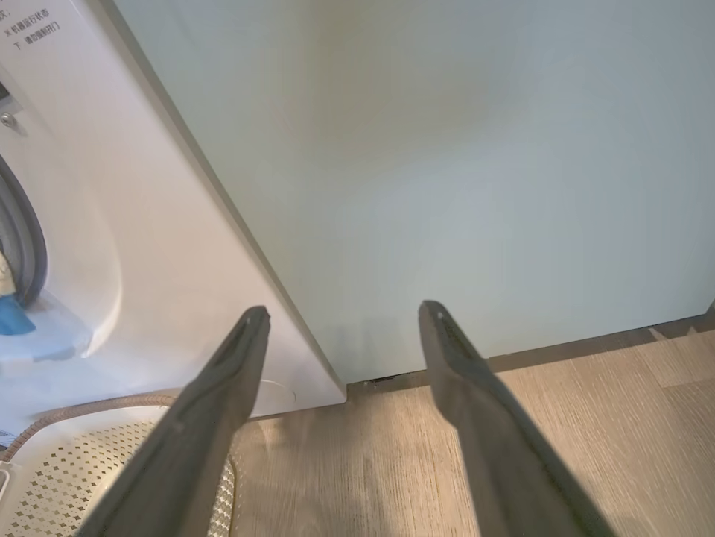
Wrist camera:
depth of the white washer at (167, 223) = 26 centimetres
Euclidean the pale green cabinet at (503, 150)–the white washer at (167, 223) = 24 centimetres
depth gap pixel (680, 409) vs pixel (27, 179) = 18 centimetres
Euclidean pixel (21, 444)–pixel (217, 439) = 58 centimetres
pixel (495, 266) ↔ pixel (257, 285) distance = 21 centimetres
